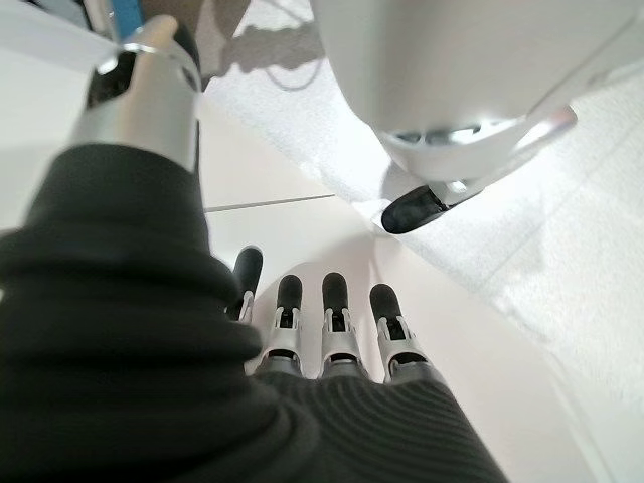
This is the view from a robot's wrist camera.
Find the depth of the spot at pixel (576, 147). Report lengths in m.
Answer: 0.506 m
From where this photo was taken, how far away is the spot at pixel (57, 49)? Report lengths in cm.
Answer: 29.0 cm
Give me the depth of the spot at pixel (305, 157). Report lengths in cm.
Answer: 59.9 cm
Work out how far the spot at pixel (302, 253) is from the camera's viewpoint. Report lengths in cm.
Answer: 22.9 cm
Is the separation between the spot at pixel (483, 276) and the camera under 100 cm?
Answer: yes
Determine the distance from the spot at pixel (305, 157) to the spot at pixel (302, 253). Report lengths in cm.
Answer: 39.8 cm
